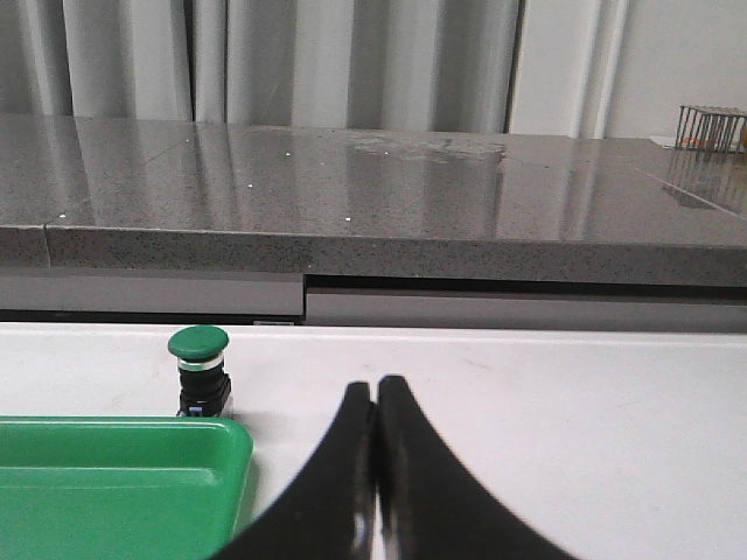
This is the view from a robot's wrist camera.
(1) The green cap near x=199, y=343 — how wide is it in reality, in mm?
Solution: 38 millimetres
(2) Distance between the green cap near x=199, y=343 and the green tray near x=110, y=489 please
(Unit: mm)
Solution: 103 millimetres
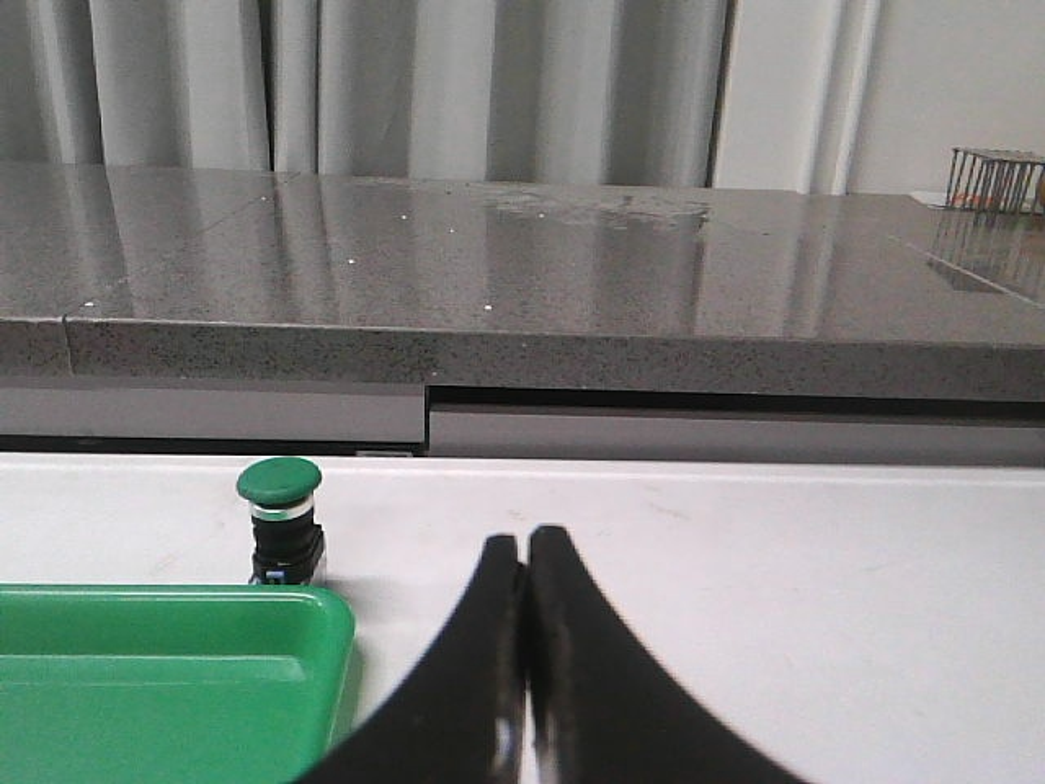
(3) Distance between the green cap near x=278, y=481 and the green tray near x=198, y=685 please
(Unit: mm)
Solution: 96 millimetres
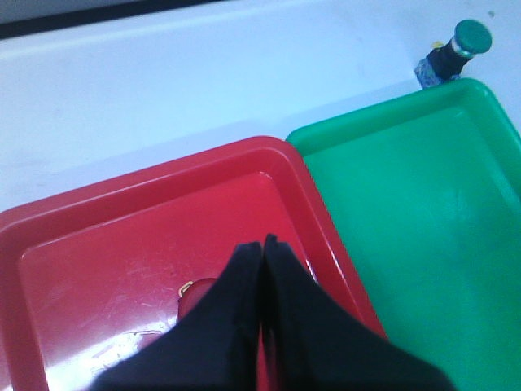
(4) Distance between the green tray near x=417, y=171 and the red tray near x=98, y=257 please
(Unit: mm)
Solution: 308 millimetres
